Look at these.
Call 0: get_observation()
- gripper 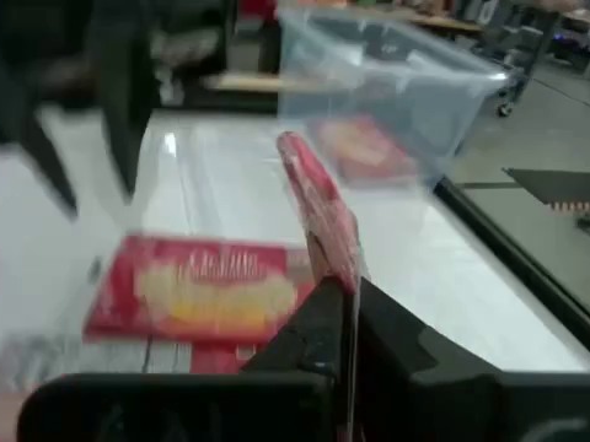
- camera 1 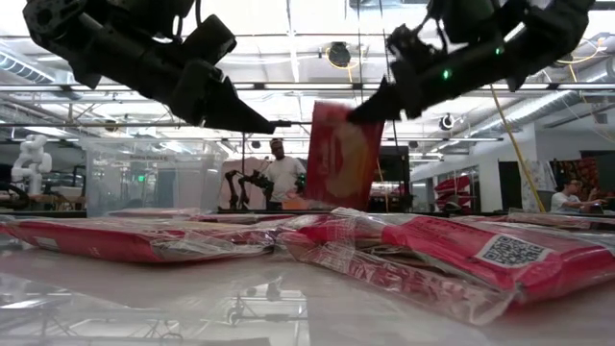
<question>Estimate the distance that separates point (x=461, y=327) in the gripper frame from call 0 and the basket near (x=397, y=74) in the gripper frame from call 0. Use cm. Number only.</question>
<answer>21.6</answer>
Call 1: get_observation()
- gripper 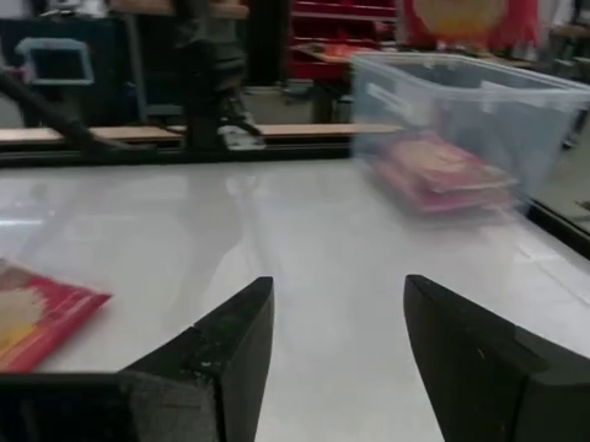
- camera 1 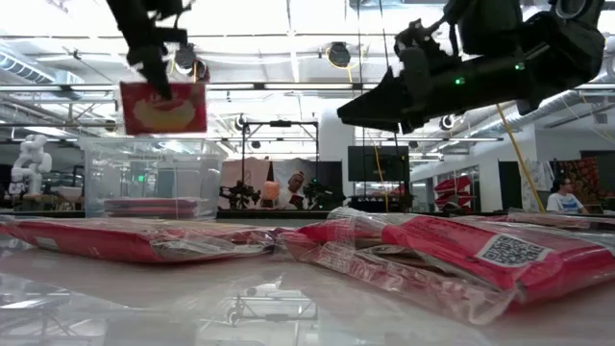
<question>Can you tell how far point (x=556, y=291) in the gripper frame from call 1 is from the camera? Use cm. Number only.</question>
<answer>33.7</answer>
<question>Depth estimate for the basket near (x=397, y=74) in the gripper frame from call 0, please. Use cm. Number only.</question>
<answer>33.9</answer>
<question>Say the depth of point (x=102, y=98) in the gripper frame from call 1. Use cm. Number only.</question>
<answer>236.4</answer>
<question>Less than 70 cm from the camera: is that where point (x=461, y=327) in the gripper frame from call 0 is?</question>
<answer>yep</answer>
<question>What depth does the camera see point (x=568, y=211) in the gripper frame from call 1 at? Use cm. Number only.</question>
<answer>244.3</answer>
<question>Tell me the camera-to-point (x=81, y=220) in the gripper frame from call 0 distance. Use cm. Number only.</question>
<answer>33.6</answer>
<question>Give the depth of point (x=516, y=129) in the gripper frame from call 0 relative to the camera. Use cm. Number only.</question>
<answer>349.8</answer>
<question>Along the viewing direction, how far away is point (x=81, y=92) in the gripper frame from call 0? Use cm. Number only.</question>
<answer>21.1</answer>
